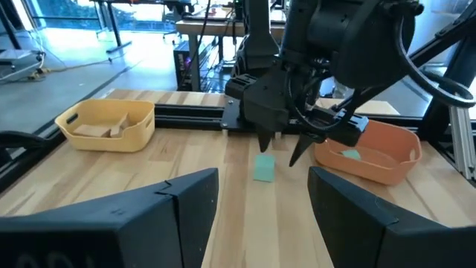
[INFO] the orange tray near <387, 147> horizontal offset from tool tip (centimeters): right: 25
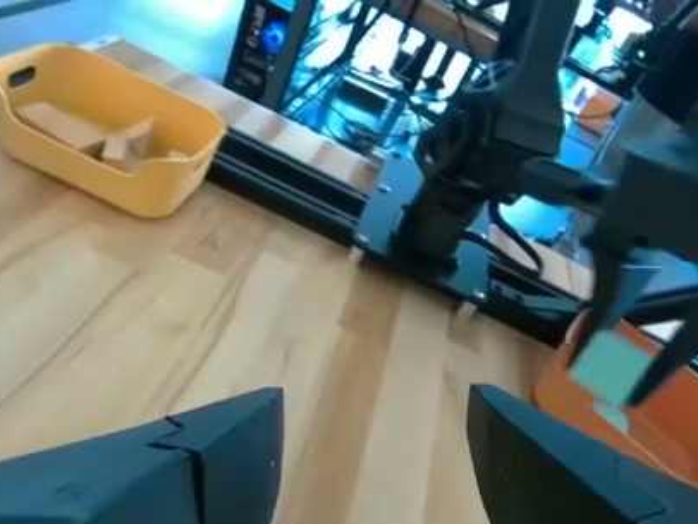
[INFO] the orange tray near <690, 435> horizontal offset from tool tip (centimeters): right: 28
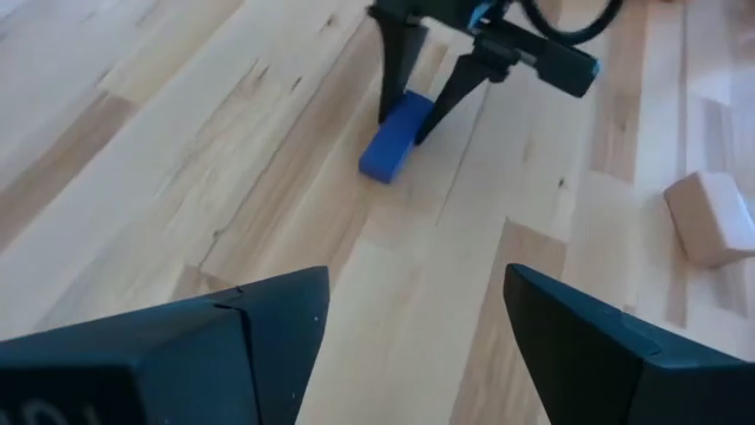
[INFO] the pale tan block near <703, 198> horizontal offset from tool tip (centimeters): right: 22
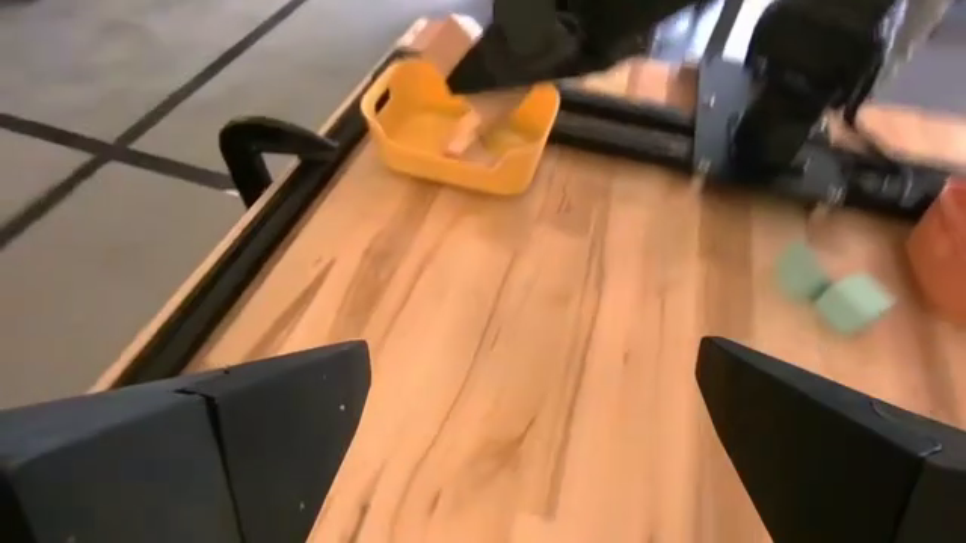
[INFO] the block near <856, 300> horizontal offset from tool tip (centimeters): right: 24
